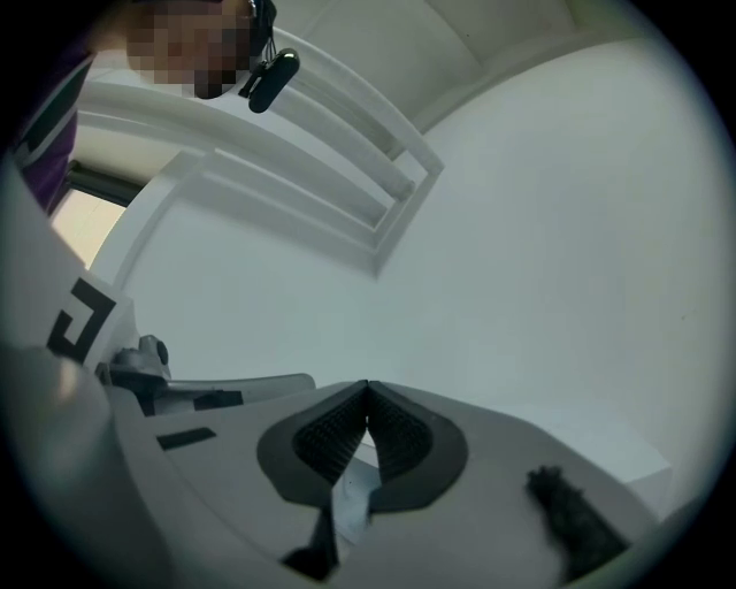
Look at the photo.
### Which is the closer of the two, the surface at [399, 372] or the surface at [504, 296]? Reply in plain English.
From the camera's viewpoint, the closer of the surface at [399, 372] and the surface at [504, 296] is the surface at [504, 296].

### For my depth test, please say which of the surface at [369, 170] and the surface at [498, 185] is the farther object. Reply in plain English.
In terms of distance to the camera, between the surface at [369, 170] and the surface at [498, 185] the larger belongs to the surface at [369, 170].

### what is distance of the surface at [266, 361] to the camera
Answer in metres. Reply in plain English.
From where the picture was taken, the surface at [266, 361] is about 0.474m away.

### Find the depth of the surface at [248, 175]. Answer in metres. Reply in plain English.
The surface at [248, 175] lies at roughly 0.527m from the camera.

### Is the surface at [521, 351] less than 0.7m out from the lens?
yes

